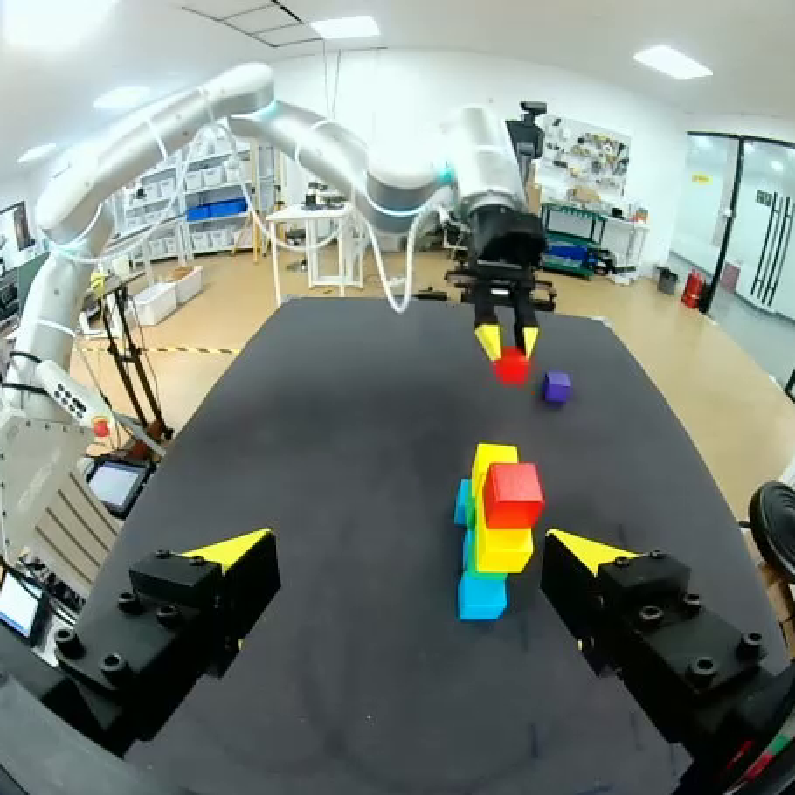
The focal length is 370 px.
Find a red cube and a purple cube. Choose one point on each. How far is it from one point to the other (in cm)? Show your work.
Red cube: at (511, 490), depth ≈ 20.6 cm
Purple cube: at (558, 383), depth ≈ 46.7 cm
Difference across the image ≈ 15.0 cm
Depth difference = 46.7 - 20.6 = 26.1 cm
Distance = √(difference across the image² + depth difference²) = √(15.0² + 26.1²) = 30.1 cm
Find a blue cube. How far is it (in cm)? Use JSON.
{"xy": [479, 589], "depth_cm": 24.0}
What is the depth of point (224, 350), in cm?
201.1
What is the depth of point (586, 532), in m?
0.315
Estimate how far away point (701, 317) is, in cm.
326.1
